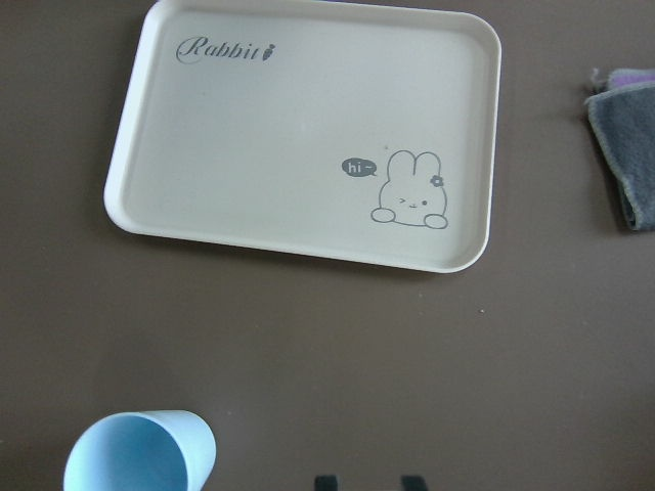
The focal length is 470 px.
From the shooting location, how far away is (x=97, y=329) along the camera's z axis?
377 mm

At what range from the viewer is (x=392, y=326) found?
36.1 cm

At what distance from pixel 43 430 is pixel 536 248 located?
406 millimetres

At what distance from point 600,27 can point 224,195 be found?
1.134 feet

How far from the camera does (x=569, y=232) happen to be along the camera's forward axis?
14.40 inches

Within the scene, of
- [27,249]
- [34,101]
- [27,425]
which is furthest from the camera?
[34,101]

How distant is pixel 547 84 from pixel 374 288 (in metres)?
0.222

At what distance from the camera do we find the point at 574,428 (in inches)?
13.33

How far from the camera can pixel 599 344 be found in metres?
0.349

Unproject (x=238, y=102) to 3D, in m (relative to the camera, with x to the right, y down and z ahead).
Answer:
(-0.077, -0.121, 0.406)

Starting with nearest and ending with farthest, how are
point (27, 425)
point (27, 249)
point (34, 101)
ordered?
1. point (27, 425)
2. point (27, 249)
3. point (34, 101)

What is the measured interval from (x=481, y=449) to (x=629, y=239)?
195 millimetres

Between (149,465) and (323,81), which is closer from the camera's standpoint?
(149,465)

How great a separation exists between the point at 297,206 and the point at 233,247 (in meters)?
0.061

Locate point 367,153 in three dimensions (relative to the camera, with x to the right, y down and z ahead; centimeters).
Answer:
(3.2, -7.4, 38.9)

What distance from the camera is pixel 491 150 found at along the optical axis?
14.68 inches

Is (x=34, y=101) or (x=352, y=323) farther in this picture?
(x=34, y=101)

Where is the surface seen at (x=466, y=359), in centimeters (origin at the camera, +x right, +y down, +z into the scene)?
(10.2, 8.6, 35.3)

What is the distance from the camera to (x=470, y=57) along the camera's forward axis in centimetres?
39.8

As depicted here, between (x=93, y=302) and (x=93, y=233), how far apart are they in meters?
0.057

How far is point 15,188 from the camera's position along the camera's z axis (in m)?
0.406

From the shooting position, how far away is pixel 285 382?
0.359 metres
